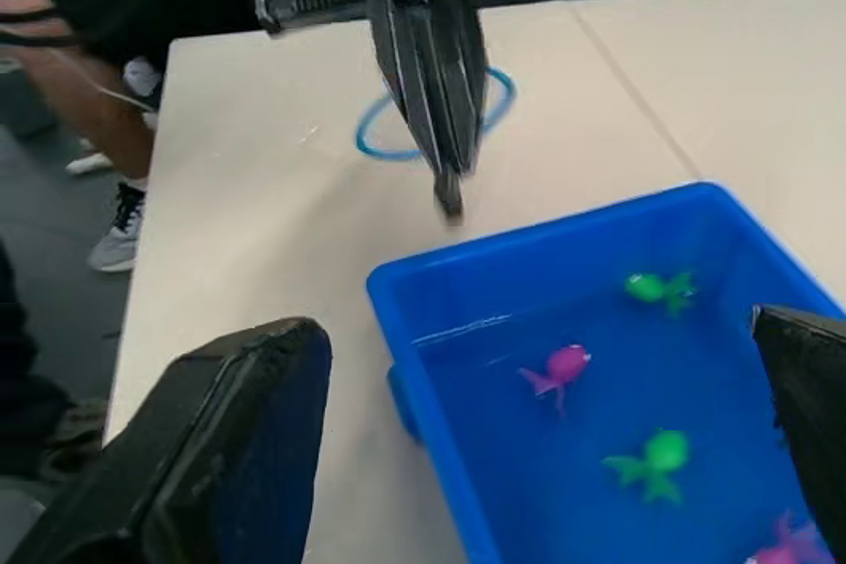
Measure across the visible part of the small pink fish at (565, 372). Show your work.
True size ≈ 3.4 cm
Edge pixels: (538, 394), (588, 355)
Size in pixels = sqrt((588 - 538)^2 + (394 - 355)^2) = 63 px
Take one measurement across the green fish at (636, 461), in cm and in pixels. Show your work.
True size ≈ 3.3 cm
Edge pixels: (608, 457), (677, 469)
Size in pixels = sqrt((677 - 608)^2 + (469 - 457)^2) = 70 px
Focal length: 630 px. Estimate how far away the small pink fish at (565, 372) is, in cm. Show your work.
Distance = focal length * true size / size in pixels = 630 * 3.4 / 63 = 34.0 cm
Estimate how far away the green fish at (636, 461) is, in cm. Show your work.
Distance = focal length * true size / size in pixels = 630 * 3.3 / 70 = 29.7 cm
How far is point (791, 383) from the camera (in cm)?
8.8
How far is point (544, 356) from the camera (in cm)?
34.3
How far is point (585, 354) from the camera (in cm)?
33.4
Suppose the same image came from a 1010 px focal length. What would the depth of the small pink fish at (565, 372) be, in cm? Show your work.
Distance = focal length * true size / size in pixels = 1010 * 3.4 / 63 = 54.5 cm
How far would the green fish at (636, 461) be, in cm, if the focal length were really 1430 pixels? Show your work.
Distance = focal length * true size / size in pixels = 1430 * 3.3 / 70 = 67.4 cm
